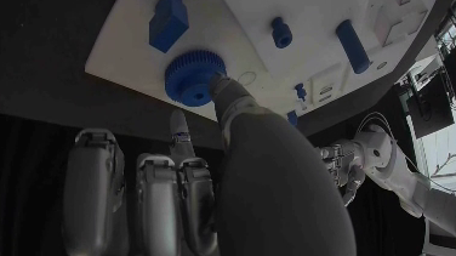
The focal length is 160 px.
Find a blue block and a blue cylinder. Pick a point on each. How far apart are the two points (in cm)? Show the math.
Blue block: at (170, 21), depth ≈ 7.3 cm
Blue cylinder: at (348, 37), depth ≈ 10.2 cm
Offset across the image ≈ 13.8 cm
Depth offset = 10.2 - 7.3 = 2.9 cm
Distance = √(offset across the image² + depth offset²) = √(13.8² + 2.9²) = 14.1 cm
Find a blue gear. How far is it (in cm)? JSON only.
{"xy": [188, 75], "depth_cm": 13.6}
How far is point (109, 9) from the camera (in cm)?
8.2
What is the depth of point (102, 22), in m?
0.087
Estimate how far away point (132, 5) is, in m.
0.081
